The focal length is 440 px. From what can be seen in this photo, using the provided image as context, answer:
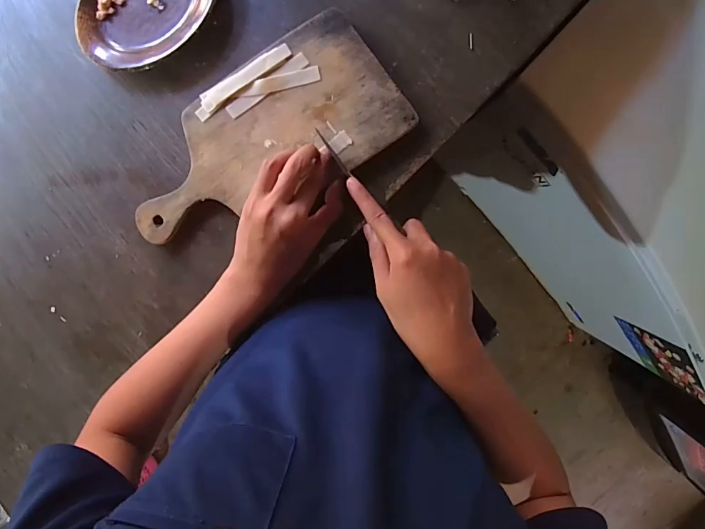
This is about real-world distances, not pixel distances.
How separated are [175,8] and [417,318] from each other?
1.431ft

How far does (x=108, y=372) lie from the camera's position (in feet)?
1.601

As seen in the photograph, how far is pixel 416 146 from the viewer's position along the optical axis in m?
0.463

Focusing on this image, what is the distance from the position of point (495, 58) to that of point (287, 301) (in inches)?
14.12

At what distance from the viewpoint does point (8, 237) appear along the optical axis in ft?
1.561

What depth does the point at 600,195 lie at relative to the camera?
588 mm

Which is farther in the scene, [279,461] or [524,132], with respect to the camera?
[524,132]

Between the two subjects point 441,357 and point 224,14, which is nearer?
point 441,357

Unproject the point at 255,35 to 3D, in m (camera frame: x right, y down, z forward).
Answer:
(-0.104, -0.260, 0.441)

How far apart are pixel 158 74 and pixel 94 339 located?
0.343 m

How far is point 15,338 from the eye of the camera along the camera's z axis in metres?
0.494

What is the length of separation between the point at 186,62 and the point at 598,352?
1.641 meters

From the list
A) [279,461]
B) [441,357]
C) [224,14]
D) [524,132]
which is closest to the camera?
[279,461]

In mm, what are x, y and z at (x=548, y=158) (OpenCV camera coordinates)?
(322, -164, 646)

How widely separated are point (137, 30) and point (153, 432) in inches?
18.18

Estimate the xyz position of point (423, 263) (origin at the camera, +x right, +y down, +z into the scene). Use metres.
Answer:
(0.062, 0.000, 0.378)

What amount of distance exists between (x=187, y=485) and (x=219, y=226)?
302 millimetres

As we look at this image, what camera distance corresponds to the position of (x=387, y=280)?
398mm

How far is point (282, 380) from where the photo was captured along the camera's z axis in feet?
1.149

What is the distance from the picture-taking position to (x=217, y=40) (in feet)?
1.450

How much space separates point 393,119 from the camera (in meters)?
0.442

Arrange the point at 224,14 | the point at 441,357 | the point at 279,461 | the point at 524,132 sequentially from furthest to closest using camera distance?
the point at 524,132 → the point at 224,14 → the point at 441,357 → the point at 279,461

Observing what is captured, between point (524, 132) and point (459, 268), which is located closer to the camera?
point (459, 268)
